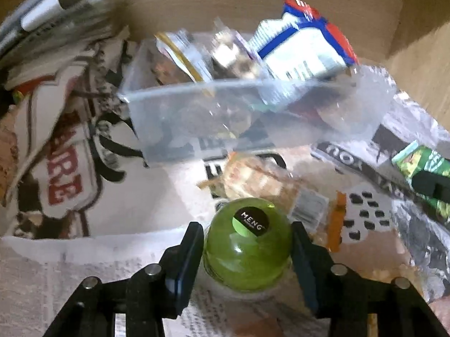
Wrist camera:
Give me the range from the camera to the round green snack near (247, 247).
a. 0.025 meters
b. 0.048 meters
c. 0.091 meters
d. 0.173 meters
c
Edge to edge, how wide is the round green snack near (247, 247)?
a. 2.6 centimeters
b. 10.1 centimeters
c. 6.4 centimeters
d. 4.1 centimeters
d
